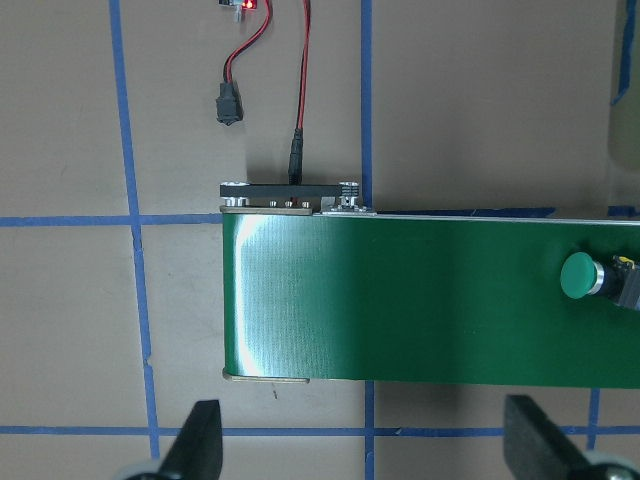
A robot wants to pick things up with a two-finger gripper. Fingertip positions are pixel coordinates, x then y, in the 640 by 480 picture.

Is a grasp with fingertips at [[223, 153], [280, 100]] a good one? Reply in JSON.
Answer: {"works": false, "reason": "misses"}

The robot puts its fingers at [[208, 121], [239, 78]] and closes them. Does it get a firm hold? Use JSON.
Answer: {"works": true}

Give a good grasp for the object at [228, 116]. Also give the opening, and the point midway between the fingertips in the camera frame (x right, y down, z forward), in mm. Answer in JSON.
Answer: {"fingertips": [[207, 104], [251, 102]], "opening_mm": 43, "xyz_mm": [-91, -135, 453]}

